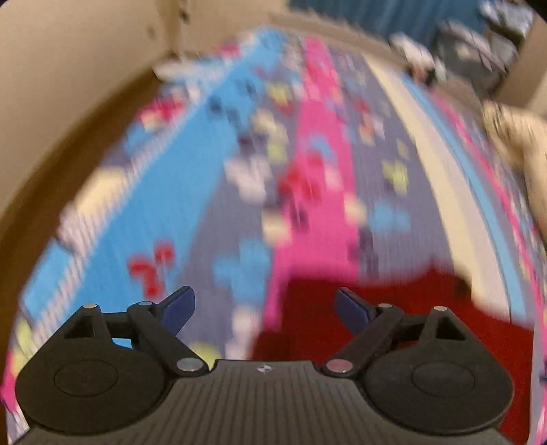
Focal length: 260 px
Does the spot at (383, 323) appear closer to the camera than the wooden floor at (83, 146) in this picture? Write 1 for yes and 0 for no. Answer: 1
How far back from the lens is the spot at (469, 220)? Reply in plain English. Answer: Maybe 17.5 inches.
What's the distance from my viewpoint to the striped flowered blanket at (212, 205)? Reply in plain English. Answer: About 12.7 inches.
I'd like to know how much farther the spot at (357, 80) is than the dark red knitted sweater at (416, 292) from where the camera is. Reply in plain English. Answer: The spot at (357, 80) sits 17.8 inches further back.
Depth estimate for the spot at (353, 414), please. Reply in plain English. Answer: It's roughly 1.6 inches from the lens.
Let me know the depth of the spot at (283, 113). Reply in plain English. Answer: That's 19.4 inches.
